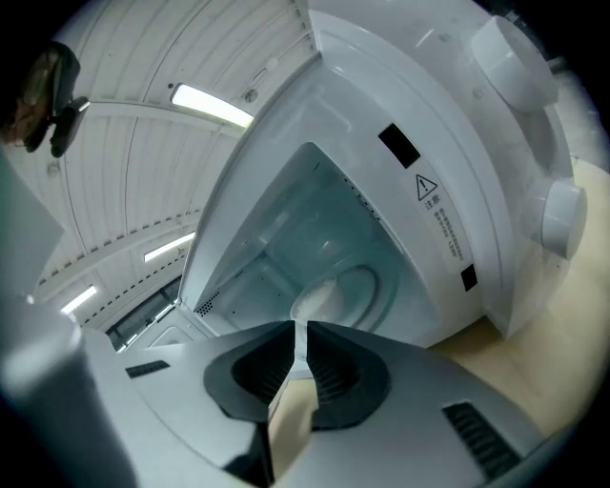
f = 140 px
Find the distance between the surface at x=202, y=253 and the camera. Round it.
5 in

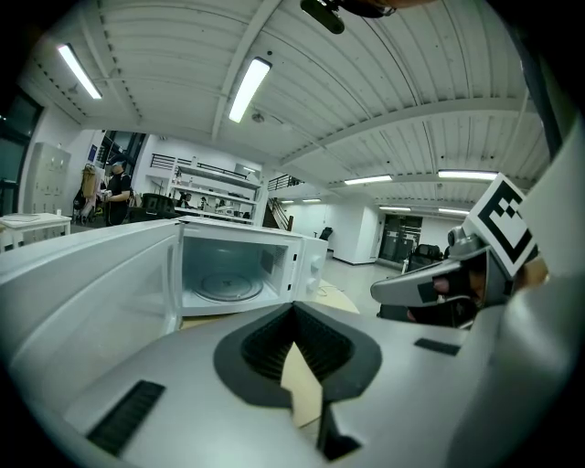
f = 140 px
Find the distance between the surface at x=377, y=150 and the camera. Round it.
92 in

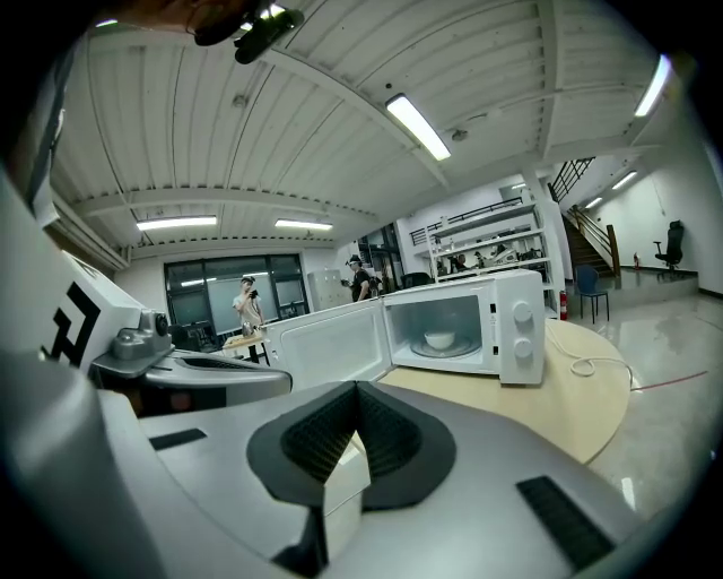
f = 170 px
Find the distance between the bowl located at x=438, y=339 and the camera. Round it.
20 in

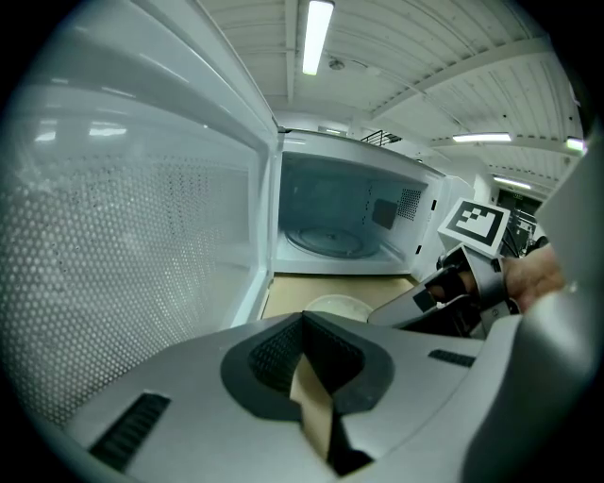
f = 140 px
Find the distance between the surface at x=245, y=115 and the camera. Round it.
3 in

